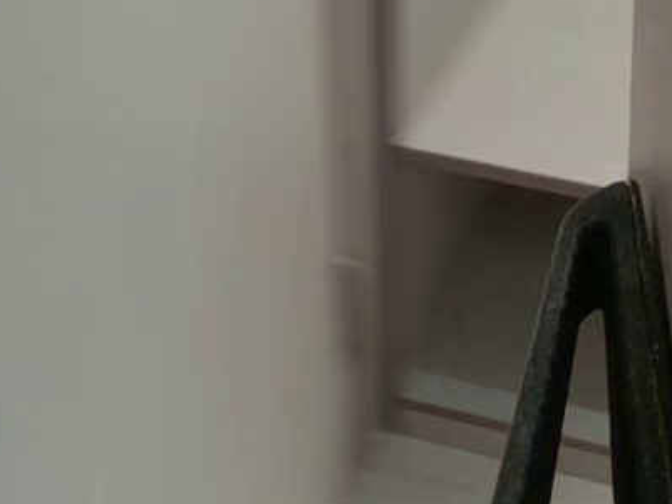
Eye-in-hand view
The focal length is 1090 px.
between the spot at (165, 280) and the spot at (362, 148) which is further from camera spot at (362, 148)
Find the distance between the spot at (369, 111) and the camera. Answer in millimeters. 986
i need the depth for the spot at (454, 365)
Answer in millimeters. 1275
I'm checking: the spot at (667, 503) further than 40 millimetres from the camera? yes
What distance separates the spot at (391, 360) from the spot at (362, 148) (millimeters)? 279
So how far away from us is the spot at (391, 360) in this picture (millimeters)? 1190
